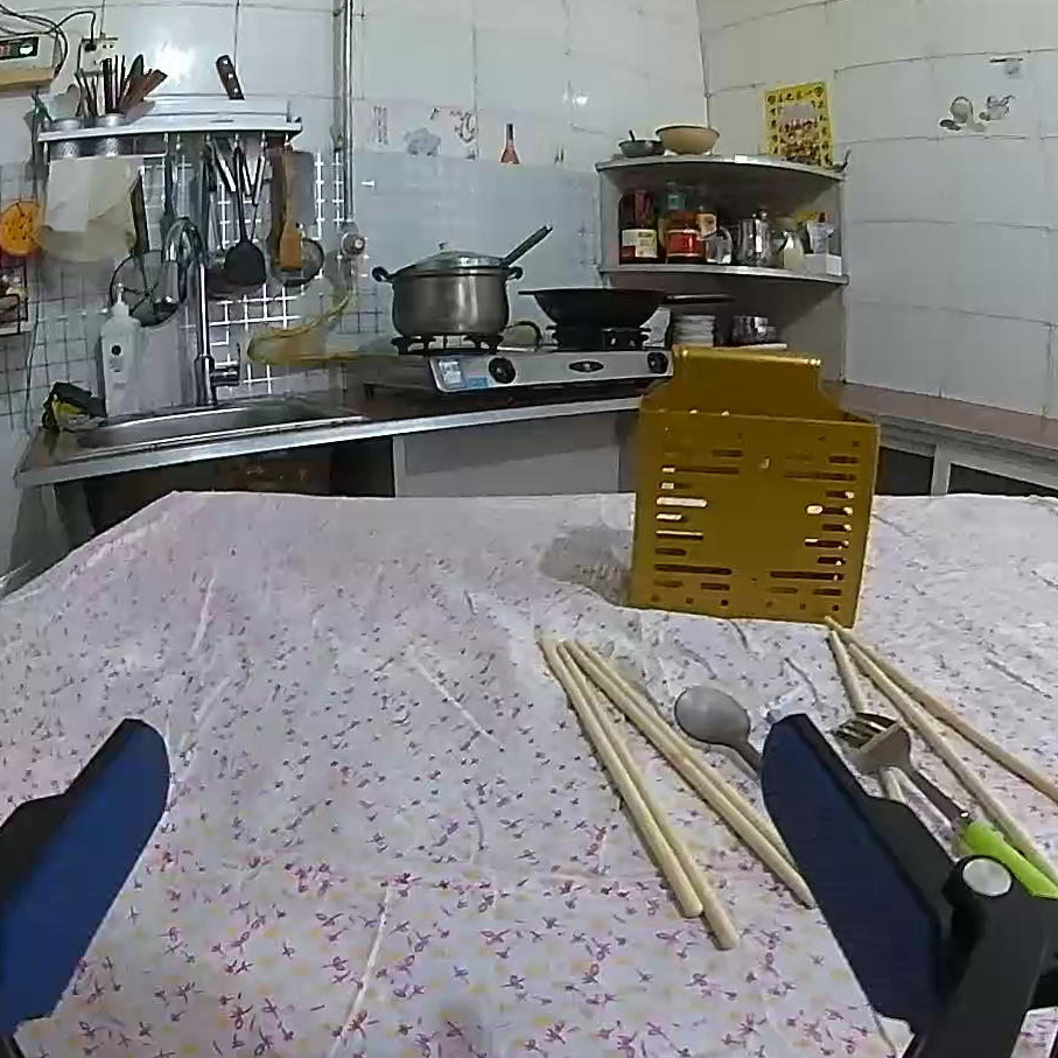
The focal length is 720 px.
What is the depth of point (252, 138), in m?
1.395
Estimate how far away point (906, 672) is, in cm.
34.6
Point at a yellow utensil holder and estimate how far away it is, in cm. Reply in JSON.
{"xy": [755, 478], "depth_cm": 40.7}
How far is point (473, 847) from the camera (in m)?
0.246
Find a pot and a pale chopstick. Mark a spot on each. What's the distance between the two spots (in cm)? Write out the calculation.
Pot: pixel (445, 294), depth: about 139.0 cm
Pale chopstick: pixel (1021, 768), depth: about 24.5 cm
Offset in the image plane: about 64.3 cm
Depth offset = 139.0 - 24.5 = 114.5 cm
Straight-line distance = sqrt(offset in the image plane^2 + depth offset^2) = sqrt(64.3^2 + 114.5^2) = 131.3 cm
